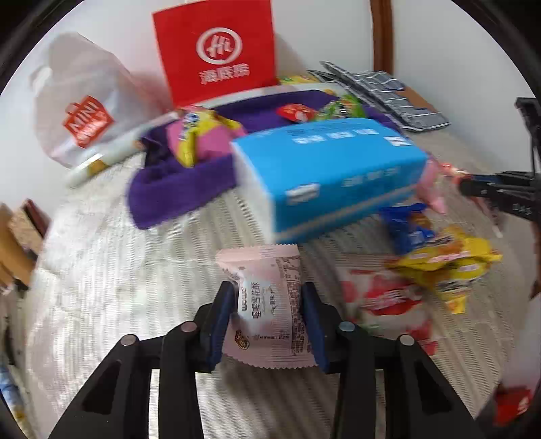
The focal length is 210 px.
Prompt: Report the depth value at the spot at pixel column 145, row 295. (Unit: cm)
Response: 13.6 cm

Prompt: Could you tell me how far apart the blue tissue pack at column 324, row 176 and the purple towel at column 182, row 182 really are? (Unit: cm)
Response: 11.9 cm

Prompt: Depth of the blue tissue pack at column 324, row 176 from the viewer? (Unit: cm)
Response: 11.6 cm

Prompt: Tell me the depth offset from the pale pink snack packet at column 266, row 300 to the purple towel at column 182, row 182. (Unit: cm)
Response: 6.4 cm

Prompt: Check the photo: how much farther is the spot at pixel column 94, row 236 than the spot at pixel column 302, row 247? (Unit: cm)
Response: 3.4 cm

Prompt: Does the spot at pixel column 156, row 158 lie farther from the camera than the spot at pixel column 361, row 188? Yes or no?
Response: Yes

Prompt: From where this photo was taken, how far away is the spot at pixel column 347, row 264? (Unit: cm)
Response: 13.8 cm

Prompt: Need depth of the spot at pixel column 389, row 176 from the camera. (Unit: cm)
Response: 13.3 cm

